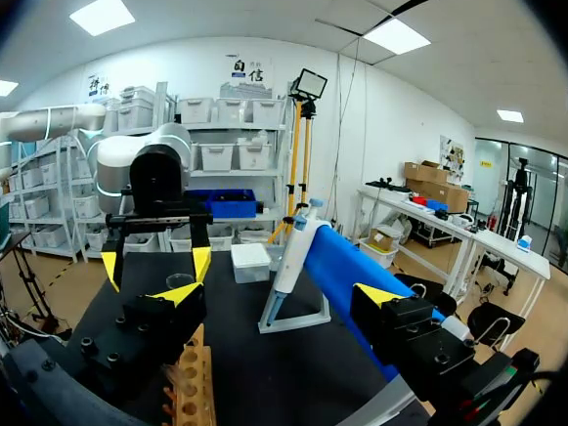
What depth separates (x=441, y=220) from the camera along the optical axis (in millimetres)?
1357

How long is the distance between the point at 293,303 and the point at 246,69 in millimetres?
2423

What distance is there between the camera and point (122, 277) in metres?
0.481

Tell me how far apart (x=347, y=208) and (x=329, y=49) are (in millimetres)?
2250

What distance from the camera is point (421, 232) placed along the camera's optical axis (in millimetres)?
2656

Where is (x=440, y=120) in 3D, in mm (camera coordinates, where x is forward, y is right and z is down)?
(2915, 3122, -1835)

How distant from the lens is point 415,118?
2738mm

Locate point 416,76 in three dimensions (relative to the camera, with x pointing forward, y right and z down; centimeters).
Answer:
(220.1, 210.4, -214.2)

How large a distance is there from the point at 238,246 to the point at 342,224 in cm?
242.8

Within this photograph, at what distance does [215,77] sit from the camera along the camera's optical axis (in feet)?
6.171

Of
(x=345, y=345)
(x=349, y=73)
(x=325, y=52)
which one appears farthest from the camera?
(x=349, y=73)

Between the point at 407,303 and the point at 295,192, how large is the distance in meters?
2.397

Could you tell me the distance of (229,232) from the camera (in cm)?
212.8

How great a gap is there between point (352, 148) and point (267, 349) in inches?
105.50

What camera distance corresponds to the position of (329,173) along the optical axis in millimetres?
2583

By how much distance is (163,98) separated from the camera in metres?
1.378

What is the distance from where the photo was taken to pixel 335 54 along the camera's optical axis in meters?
2.123

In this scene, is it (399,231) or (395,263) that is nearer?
(395,263)

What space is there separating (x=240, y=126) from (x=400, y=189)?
1.774m

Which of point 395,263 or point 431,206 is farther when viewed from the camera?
point 395,263

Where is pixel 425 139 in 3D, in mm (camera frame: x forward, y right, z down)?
(2909, 2566, -1331)

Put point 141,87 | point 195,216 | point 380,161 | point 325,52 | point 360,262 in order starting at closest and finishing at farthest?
point 360,262
point 195,216
point 141,87
point 325,52
point 380,161

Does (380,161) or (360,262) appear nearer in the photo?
(360,262)
